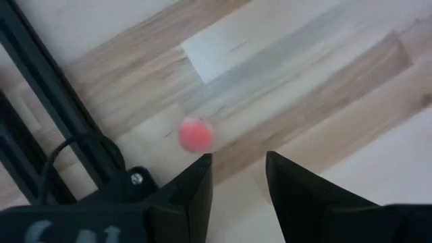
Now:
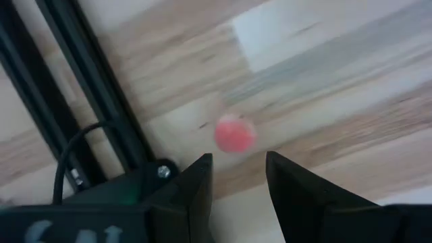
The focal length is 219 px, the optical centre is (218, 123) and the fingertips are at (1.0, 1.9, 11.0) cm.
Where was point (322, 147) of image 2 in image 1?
[270, 136]
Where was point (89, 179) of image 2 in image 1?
[60, 203]
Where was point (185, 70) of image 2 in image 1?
[146, 88]
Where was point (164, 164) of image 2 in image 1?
[137, 172]
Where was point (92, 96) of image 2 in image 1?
[59, 120]
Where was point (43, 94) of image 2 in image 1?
[5, 125]
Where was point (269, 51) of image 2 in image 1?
[215, 65]
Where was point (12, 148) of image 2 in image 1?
out of view
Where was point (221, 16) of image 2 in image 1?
[172, 41]
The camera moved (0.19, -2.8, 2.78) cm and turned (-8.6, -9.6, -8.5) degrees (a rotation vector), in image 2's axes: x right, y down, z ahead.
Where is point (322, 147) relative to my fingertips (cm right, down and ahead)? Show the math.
Same point in image 1: (270, 136)
Lens distortion: small
Without the rotation = (270, 136) rotated by (8.6, 9.6, 8.5) degrees = (310, 114)
Disparity in y = 114 - 147 = -33 px
Pixels from centre = 114 - 123 = -9 px
Depth = (focal length · move down - pixels from centre · move ahead) / disparity = (219 · (-2.8) - (-9) · 2.78) / (-33) = (-613.2 - (-25.02)) / (-33) = -588.18 / (-33) = 17.8 cm
Right of the camera = (x - centre x) · depth / focal length = (322 - 218) · 17.8 / 219 = 8.5 cm
Down from the camera = (y - centre y) · depth / focal length = (147 - 123) · 17.8 / 219 = 2.0 cm
From the fingertips = (right, down, depth) - fingertips = (8.5, 2.0, 17.8) - (1.0, 1.9, 11.0) = (7.5, 0.1, 6.8) cm
Is that point where the fingertips would close? no
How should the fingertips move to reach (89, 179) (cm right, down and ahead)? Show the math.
Same point in image 1: (60, 203)
Lens distortion: small
Without the rotation = (60, 203) rotated by (8.6, 9.6, 8.5) degrees = (108, 143)
Disparity in y = 143 - 179 = -36 px
Pixels from centre = 143 - 123 = 20 px
Depth = (focal length · move down - pixels from centre · move ahead) / disparity = (219 · (-2.8) - 20 · 2.78) / (-36) = (-613.2 - 55.6) / (-36) = -668.8 / (-36) = 18.6 cm
Right of the camera ≈ -11.1 cm
Down from the camera ≈ 4.8 cm
From the fingertips = (right, down, depth) - fingertips = (-11.1, 4.8, 18.6) - (1.0, 1.9, 11.0) = (-12.1, 2.9, 7.6) cm
Is that point where the fingertips would close? no
